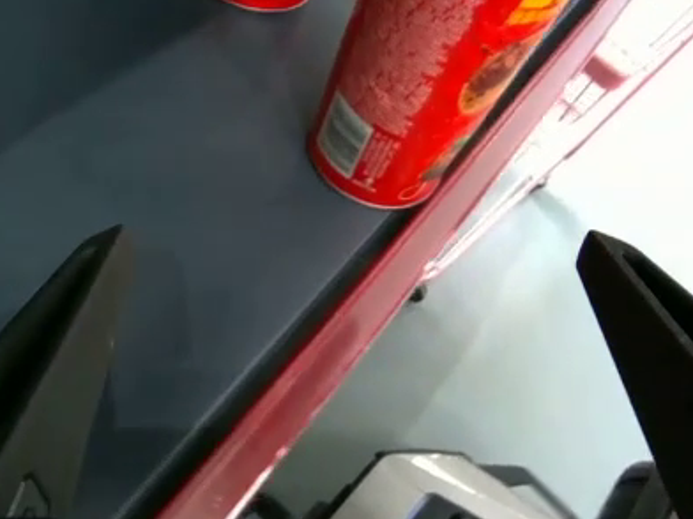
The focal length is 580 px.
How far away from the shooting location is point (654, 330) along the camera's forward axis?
0.103 m

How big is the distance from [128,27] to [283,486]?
3.126ft

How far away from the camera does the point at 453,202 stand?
0.998 ft

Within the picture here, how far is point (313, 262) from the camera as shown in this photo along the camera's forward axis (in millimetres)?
245

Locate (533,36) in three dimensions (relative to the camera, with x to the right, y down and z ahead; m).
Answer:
(0.063, -0.075, 0.200)

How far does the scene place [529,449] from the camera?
1285 millimetres

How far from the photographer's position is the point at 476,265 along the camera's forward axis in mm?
1473

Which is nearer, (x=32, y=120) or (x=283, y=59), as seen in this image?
(x=32, y=120)

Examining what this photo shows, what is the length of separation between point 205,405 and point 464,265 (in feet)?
4.263

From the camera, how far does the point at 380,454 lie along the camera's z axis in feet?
3.314

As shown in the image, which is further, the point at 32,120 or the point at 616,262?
the point at 32,120

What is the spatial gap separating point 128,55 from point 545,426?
127.9 centimetres

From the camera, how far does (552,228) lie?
1609mm

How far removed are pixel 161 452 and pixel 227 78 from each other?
0.588 feet

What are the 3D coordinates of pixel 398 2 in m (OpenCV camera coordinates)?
(0.017, -0.085, 0.196)

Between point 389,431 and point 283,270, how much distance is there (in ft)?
3.346

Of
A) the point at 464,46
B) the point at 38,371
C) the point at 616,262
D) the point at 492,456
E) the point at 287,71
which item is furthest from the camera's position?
the point at 492,456

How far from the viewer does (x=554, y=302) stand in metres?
1.496

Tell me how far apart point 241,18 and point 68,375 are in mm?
261

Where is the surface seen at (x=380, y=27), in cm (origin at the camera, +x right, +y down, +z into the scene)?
(1.2, -8.2, 20.7)

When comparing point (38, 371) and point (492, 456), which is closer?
point (38, 371)

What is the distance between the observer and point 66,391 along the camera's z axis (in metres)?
0.089

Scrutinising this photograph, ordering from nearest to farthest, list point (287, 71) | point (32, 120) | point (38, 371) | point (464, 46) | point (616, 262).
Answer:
point (38, 371) < point (616, 262) < point (464, 46) < point (32, 120) < point (287, 71)
